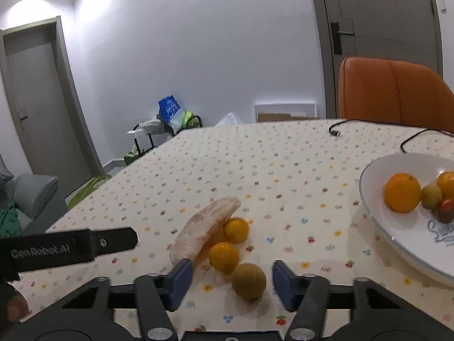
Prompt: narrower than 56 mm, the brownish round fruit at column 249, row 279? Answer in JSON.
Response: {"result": true}

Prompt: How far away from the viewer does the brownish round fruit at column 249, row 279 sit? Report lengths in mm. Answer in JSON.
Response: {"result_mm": 164}

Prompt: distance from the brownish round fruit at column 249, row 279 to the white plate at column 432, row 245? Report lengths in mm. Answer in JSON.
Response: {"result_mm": 167}

